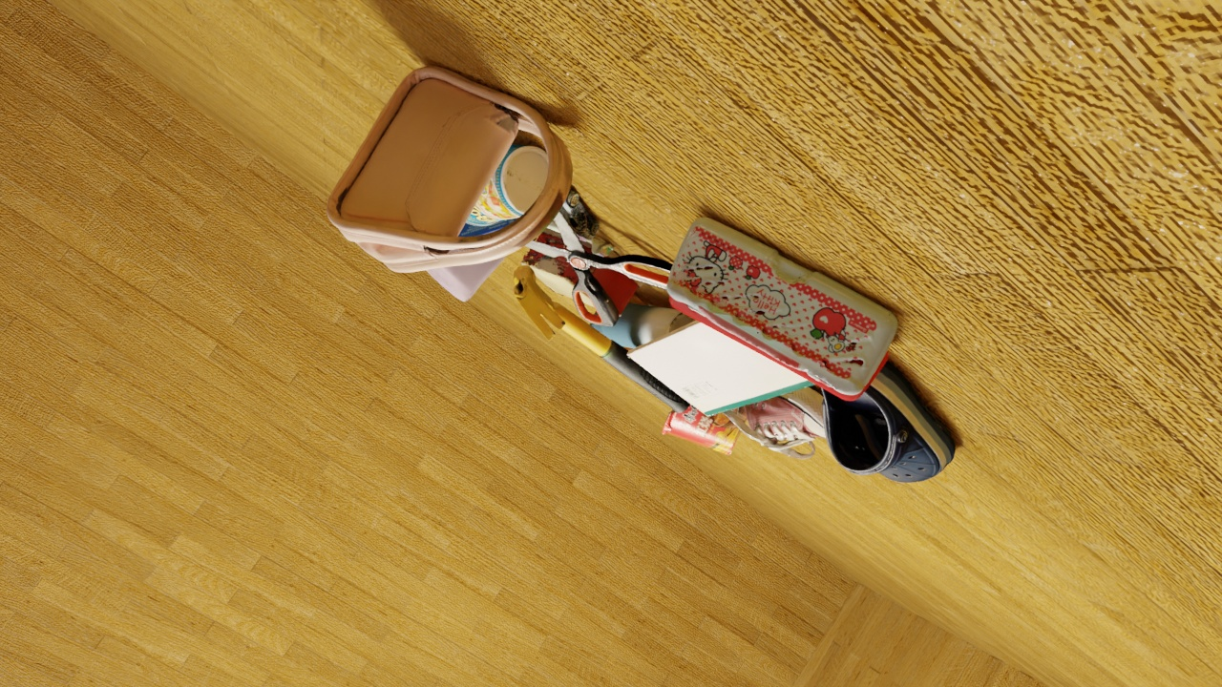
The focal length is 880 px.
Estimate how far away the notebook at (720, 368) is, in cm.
107.2
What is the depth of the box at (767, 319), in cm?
76.9
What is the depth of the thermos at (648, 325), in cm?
120.3
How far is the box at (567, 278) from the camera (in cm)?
117.7
